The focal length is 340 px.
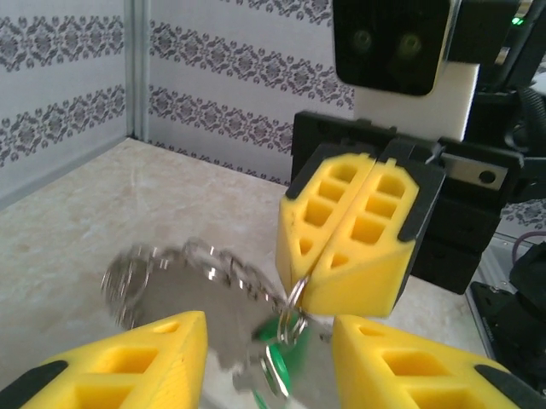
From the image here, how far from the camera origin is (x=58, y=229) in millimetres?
471

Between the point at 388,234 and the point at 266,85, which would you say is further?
the point at 266,85

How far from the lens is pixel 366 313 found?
0.385ft

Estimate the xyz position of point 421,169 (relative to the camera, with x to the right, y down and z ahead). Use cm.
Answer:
(5.9, -1.5, 12.9)

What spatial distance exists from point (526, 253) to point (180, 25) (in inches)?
28.13

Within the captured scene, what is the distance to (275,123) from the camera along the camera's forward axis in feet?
2.407

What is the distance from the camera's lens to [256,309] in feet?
0.358

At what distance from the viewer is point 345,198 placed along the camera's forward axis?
0.125 meters

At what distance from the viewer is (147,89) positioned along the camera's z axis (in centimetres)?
76.4

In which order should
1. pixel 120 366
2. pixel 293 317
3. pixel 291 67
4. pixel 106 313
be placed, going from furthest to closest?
pixel 291 67
pixel 106 313
pixel 293 317
pixel 120 366

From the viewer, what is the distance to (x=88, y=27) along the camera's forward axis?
0.589m

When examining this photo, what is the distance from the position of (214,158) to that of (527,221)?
27.53 inches

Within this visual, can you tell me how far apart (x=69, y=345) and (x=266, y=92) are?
56.7 centimetres

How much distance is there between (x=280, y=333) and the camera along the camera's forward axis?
0.338 feet

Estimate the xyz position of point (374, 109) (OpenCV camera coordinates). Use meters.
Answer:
(0.051, -0.046, 0.158)

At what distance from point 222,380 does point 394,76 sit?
1.068 feet

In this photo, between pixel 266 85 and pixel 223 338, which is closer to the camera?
pixel 223 338

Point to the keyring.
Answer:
[298, 294]

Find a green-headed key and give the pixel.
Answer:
(279, 362)
